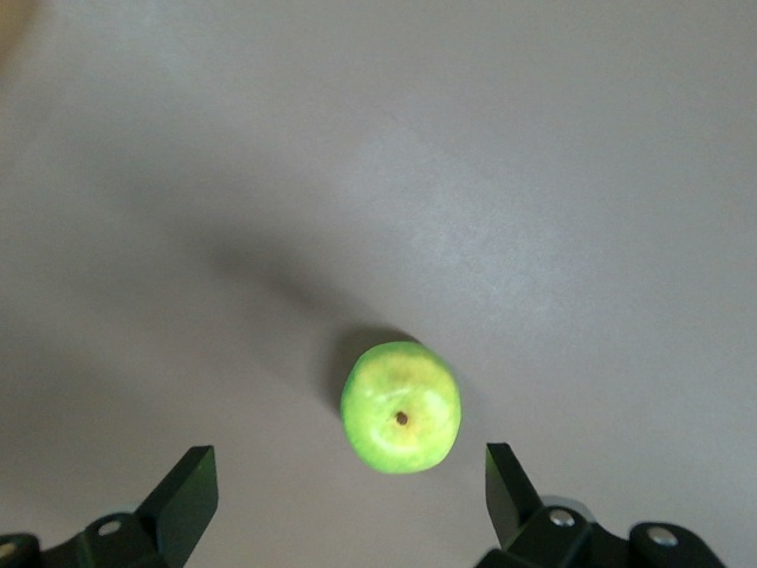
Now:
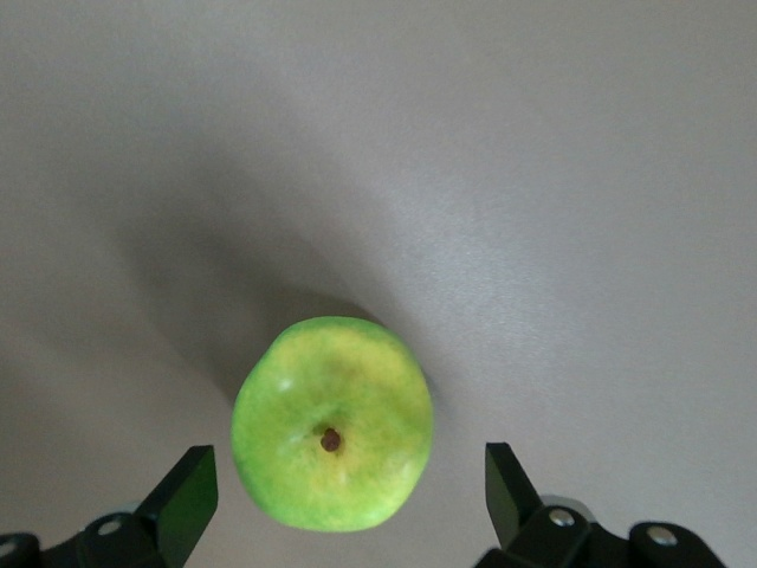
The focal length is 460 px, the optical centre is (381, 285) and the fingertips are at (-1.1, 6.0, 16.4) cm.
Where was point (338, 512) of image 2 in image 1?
[416, 458]
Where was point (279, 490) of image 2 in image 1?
[379, 452]
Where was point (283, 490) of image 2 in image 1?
[381, 452]
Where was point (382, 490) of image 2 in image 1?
[437, 441]
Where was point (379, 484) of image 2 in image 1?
[434, 437]
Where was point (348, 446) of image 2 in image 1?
[412, 420]
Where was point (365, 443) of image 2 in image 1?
[421, 416]
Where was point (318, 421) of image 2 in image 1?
[392, 409]
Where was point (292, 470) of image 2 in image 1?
[384, 439]
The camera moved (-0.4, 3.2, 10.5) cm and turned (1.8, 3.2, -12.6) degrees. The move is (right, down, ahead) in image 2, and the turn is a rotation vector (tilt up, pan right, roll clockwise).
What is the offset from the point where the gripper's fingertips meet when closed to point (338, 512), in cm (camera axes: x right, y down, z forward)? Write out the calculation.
Match in image 1: (416, 458)
Lens distortion: small
Without the rotation = (416, 458) rotated by (-1.8, -3.2, 12.6) degrees = (350, 475)
Shift in y = 475 − 512 = -37 px
Pixels from centre = 475 − 285 = 190 px
Depth = (focal length × move down − pixels from centre × move ahead) ÷ shift = (460 × 3.2 − 190 × 10.5) ÷ (-37) = (1472 − 1995) ÷ (-37) = -523 ÷ (-37) = 14.1 cm
Right of the camera = (x − centre x) × depth ÷ focal length = (338 − 381) × 14.1 ÷ 460 = -1.3 cm
Down from the camera = (y − centre y) × depth ÷ focal length = (512 − 285) × 14.1 ÷ 460 = 7.0 cm
From the fingertips = (right, down, depth) − fingertips = (-1.3, 7.0, 14.1) − (-1.1, 6.0, 16.4) = (-0.2, 1.0, -2.3) cm
Between the fingers? yes
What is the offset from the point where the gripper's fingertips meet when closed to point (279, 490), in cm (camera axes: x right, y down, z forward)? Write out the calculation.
Match in image 1: (379, 452)
Lens distortion: small
Without the rotation = (379, 452) rotated by (-1.8, -3.2, 12.6) degrees = (315, 462)
Shift in x = 315 − 279 = 36 px
Pixels from centre = 315 − 381 = -66 px
Depth = (focal length × move right − pixels from centre × move ahead) ÷ shift = (460 × (-0.4) − (-66) × 10.5) ÷ 36 = (-184 − (-693)) ÷ 36 = 509 ÷ 36 = 14.1 cm
Right of the camera = (x − centre x) × depth ÷ focal length = (279 − 381) × 14.1 ÷ 460 = -3.1 cm
Down from the camera = (y − centre y) × depth ÷ focal length = (490 − 285) × 14.1 ÷ 460 = 6.3 cm
From the fingertips = (right, down, depth) − fingertips = (-3.1, 6.3, 14.1) − (-1.1, 6.0, 16.4) = (-2.0, 0.3, -2.3) cm
Between the fingers? maybe
